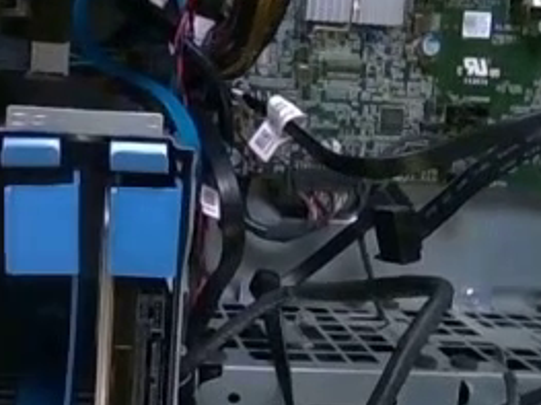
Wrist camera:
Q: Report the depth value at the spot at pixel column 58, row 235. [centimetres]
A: approx. 22.6 cm
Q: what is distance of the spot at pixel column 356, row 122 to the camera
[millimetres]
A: approx. 382 mm
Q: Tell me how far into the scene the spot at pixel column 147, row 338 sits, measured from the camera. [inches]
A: approx. 9.6 in
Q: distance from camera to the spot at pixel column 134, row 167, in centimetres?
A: approx. 22.6 cm
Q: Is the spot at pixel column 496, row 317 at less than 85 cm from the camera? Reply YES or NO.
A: YES
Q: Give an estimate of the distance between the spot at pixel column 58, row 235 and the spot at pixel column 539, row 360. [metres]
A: approx. 0.215 m
